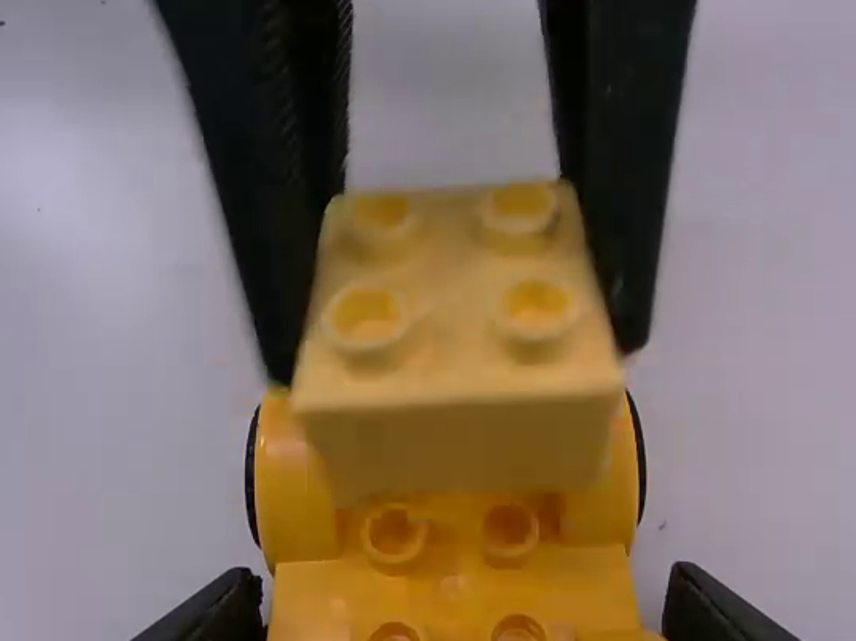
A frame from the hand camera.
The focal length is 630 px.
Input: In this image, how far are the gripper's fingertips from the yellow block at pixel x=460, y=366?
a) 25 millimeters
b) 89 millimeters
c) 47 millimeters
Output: c
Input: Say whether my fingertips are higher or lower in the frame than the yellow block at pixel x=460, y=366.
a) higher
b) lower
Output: b
